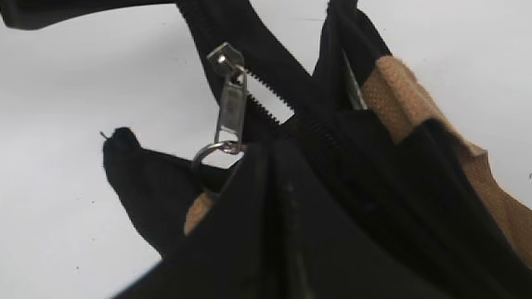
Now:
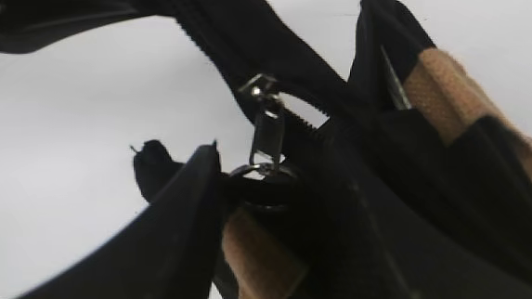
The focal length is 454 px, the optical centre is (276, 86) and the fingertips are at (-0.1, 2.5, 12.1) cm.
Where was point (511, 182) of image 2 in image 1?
[449, 178]
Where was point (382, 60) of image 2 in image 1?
[343, 64]
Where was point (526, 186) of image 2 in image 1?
[465, 186]
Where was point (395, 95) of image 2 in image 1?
[353, 96]
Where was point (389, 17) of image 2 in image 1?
[351, 24]
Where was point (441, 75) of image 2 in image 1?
[394, 80]
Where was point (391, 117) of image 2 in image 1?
[348, 115]
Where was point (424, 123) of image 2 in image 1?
[378, 123]
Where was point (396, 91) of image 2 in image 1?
[355, 93]
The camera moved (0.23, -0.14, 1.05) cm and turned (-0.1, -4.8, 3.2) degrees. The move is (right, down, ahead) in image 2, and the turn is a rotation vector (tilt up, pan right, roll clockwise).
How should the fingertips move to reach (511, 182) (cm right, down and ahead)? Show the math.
Same point in image 1: (449, 178)
Lens distortion: small
Corrected for the turn = (449, 178) rotated by (0.1, 4.8, -3.2) degrees = (499, 169)
Disparity in y = 169 - 182 = -13 px
Pixels from centre = 169 - 86 = 83 px
Depth = (focal length * move down - pixels from centre * move ahead) / disparity = (454 * (-0.14) - 83 * 1.05) / (-13) = (-63.56 - 87.15) / (-13) = -150.71 / (-13) = 11.6 cm
Right of the camera = (x - centre x) * depth / focal length = (511 - 276) * 11.6 / 454 = 6.0 cm
Down from the camera = (y - centre y) * depth / focal length = (182 - 86) * 11.6 / 454 = 2.5 cm
Offset = (right, down, depth) - fingertips = (6.0, 2.5, 11.6) - (-0.1, 2.5, 12.1) = (6.1, 0.0, -0.5) cm
If I closed now, would that point be between the fingertips? no
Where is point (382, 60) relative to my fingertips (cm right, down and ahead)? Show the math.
Same point in image 1: (343, 64)
Lens distortion: small
Corrected for the turn = (343, 64) rotated by (0.1, 4.8, -3.2) degrees = (381, 58)
Disparity in y = 58 - 60 = -2 px, too small to triangulate
Depth ≈ 16.4 cm
Right of the camera = (x - centre x) * depth / focal length = (382 - 276) * 16.4 / 454 = 3.8 cm
Down from the camera = (y - centre y) * depth / focal length = (60 - 86) * 16.4 / 454 = -0.9 cm
Offset = (right, down, depth) - fingertips = (3.8, -0.9, 16.4) - (-0.1, 2.5, 12.1) = (3.9, -3.4, 4.3) cm
If I closed now, would that point be between the fingertips? no
